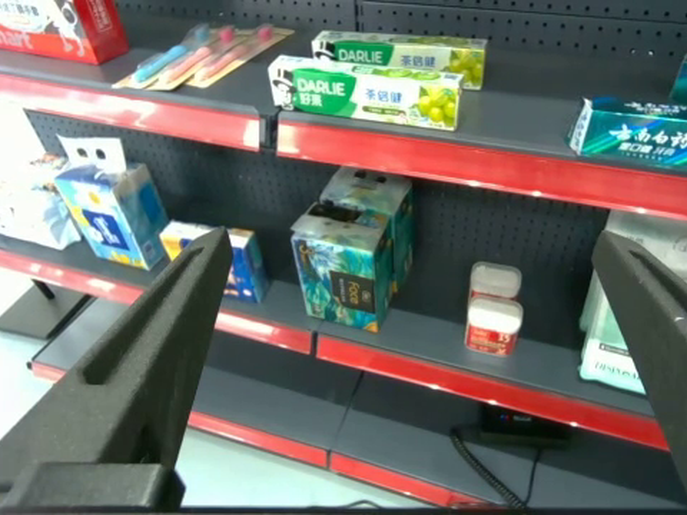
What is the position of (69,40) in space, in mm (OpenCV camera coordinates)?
(-369, -293, 660)

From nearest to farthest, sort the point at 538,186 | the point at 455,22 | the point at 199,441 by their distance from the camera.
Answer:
the point at 538,186, the point at 455,22, the point at 199,441

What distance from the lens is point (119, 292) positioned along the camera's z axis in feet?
2.896

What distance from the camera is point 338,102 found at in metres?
0.524

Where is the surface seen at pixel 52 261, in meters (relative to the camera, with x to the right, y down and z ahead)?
(-0.560, 0.008, 0.935)

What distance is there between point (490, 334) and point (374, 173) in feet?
1.074

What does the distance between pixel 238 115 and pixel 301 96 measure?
0.254 feet

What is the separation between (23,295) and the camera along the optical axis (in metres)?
1.428

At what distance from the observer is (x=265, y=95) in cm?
57.6

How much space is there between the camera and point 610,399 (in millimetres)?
662

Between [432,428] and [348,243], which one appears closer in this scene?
[348,243]

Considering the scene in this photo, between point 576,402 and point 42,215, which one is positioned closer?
point 576,402

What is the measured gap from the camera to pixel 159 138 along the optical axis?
0.968 meters

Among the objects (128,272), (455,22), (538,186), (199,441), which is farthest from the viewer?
(199,441)

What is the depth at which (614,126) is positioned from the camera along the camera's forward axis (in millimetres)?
422

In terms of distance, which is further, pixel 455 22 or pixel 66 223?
pixel 66 223

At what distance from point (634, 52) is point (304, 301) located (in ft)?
2.066

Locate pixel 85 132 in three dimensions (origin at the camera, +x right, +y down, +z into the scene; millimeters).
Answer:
(-545, -264, 1027)

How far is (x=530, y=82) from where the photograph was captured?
0.577 m

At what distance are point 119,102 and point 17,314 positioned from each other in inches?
42.40

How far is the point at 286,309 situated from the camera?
82.0 cm

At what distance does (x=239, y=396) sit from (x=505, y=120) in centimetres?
83.2

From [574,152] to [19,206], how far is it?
3.189ft
